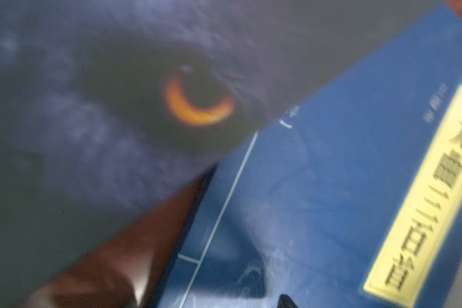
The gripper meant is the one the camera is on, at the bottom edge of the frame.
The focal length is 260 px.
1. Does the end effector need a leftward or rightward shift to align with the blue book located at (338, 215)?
right
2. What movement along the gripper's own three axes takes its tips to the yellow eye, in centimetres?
left: 0.3 cm, up: 6.6 cm, forward: 0.4 cm
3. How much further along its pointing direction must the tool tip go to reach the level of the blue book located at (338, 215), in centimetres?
about 2.0 cm
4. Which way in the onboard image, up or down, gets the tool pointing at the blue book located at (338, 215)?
up
